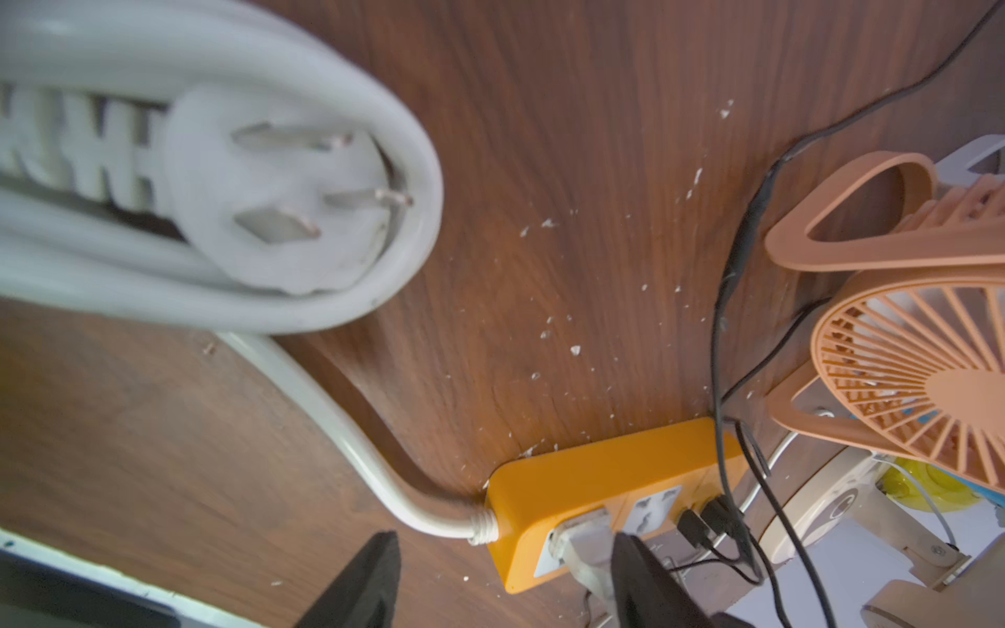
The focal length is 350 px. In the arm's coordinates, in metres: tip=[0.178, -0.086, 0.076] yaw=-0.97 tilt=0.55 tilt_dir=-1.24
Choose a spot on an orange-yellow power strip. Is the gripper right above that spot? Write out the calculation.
Orange-yellow power strip: pixel (598, 479)
Going straight down, the gripper lands at: (432, 405)
Error right in the picture ~ 0.066 m
Error up in the picture ~ -0.056 m
Picture right, in the arm's axes = (cos(yaw), sin(yaw)) = (cos(-0.97), sin(-0.97)) = (0.565, -0.825)
Picture up, in the arm's axes = (-sin(yaw), cos(yaw)) = (0.825, 0.565)
Move = error right * picture right + error up * picture up = 0.066 * (0.565, -0.825) + (-0.056) * (0.825, 0.565) = (-0.009, -0.086) m
Target = tip + move = (0.178, -0.086) + (-0.009, -0.086) = (0.169, -0.172) m
Distance to move = sqrt((-0.009)**2 + (-0.086)**2) = 0.086 m
Lined up (within 0.02 m)? 0.086 >= 0.02, so no
